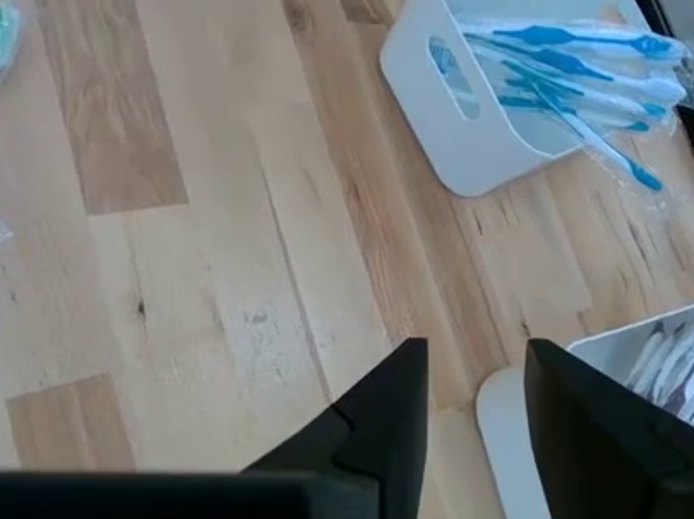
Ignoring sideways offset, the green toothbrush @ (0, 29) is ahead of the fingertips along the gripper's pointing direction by 0.19 metres.
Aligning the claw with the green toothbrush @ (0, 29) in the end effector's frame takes 0.21 metres left and 0.07 metres up.
